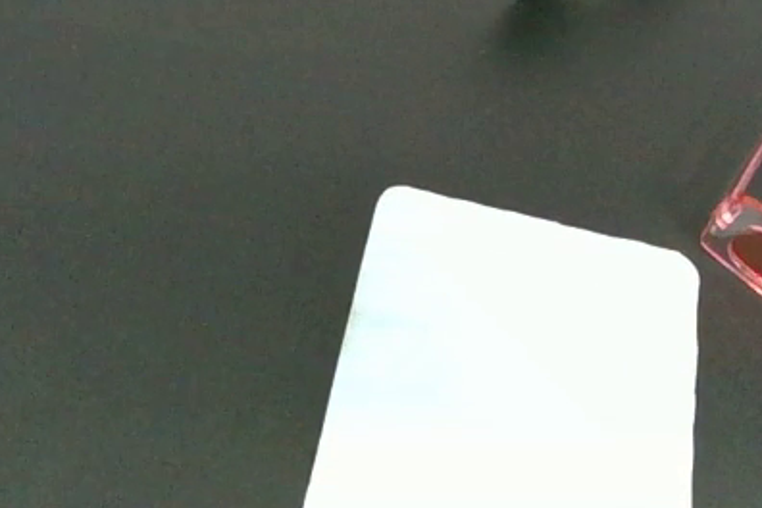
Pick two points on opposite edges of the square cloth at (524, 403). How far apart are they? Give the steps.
Physical span ≈ 13.4 cm
Edge pixels: (339, 359), (692, 444)
Span in pixels = √((692 − 339)² + (444 − 359)²) = 363 px
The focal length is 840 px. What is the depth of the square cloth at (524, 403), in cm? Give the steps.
Distance from the camera = focal length × physical span / span in pixels = 840 × 13.4 / 363 = 31.0 cm
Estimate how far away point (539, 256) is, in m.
0.339
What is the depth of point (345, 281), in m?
0.323
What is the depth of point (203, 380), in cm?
29.9
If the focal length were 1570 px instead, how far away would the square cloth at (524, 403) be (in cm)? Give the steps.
Distance from the camera = focal length × physical span / span in pixels = 1570 × 13.4 / 363 = 58.0 cm
